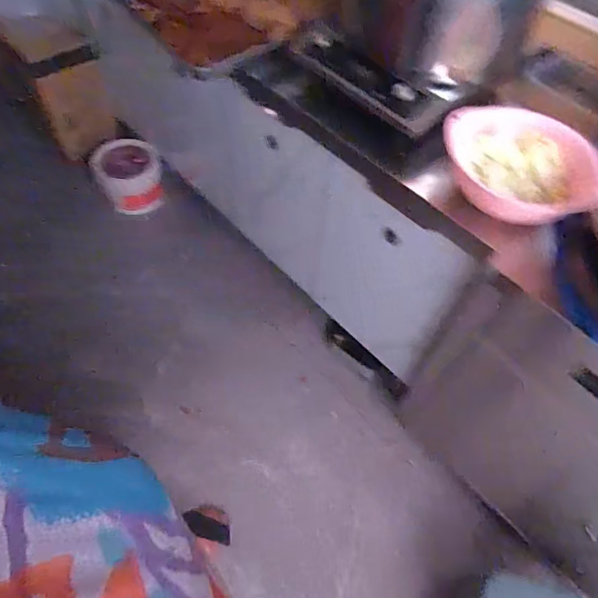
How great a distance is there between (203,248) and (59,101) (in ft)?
2.461

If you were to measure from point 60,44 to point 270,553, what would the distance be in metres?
1.816

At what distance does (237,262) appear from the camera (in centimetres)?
170.5

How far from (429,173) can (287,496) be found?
102.0 cm

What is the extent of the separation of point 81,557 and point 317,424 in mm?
1316

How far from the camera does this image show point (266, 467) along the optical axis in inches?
57.62

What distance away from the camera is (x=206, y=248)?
1735 mm

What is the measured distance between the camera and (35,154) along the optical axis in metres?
1.924

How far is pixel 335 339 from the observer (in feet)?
5.148

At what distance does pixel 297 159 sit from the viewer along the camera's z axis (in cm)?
130.1

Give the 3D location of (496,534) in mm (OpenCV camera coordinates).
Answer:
(554, 662, 1328)

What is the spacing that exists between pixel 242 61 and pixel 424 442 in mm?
1171

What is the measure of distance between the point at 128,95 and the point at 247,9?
661mm

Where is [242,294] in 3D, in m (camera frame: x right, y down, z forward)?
(-0.201, -0.014, 1.679)

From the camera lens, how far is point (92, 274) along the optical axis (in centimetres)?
169.1

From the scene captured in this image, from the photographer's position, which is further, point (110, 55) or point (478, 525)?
point (110, 55)

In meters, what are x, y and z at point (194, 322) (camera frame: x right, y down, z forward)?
(-0.371, 0.083, 1.675)

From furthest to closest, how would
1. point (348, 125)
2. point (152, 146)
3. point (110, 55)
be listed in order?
point (152, 146), point (110, 55), point (348, 125)

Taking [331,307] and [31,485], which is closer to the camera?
[31,485]

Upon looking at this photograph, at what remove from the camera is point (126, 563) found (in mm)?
266

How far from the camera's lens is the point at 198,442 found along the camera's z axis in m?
1.498

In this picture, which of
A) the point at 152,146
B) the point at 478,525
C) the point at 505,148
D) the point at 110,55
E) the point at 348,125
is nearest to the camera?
the point at 505,148
